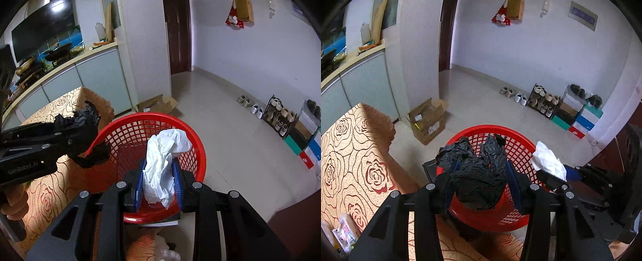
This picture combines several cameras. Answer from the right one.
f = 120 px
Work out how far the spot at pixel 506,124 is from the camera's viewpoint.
approx. 50.1 in

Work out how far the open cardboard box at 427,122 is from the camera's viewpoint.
approx. 33.5 in

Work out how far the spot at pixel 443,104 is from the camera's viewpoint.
approx. 36.9 in

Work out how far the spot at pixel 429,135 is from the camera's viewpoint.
approx. 36.9 in

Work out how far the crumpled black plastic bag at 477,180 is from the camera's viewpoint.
approx. 3.5 in

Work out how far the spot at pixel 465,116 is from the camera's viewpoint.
approx. 49.2 in

